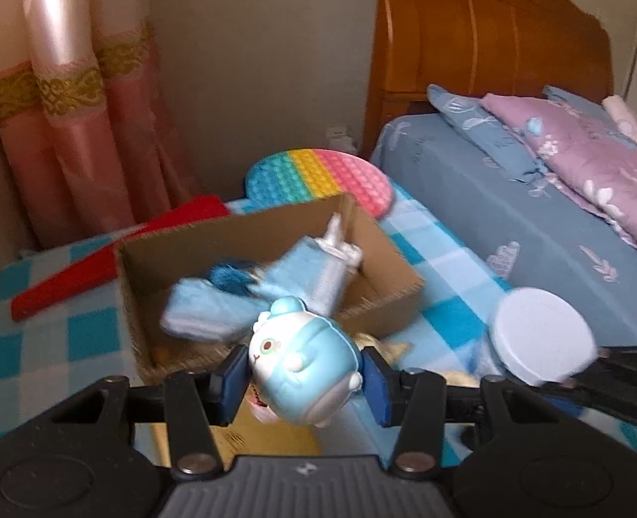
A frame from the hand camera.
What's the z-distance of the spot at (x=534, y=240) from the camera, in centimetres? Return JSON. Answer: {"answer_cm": 68.1}
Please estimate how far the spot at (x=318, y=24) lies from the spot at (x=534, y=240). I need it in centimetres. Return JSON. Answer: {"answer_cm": 84.6}
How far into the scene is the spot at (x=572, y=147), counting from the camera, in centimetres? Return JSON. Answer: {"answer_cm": 76.8}
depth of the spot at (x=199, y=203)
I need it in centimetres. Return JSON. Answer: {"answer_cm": 41.6}
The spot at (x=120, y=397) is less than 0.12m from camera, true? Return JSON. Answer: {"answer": true}
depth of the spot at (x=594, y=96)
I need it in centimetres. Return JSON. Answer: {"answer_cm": 144.6}
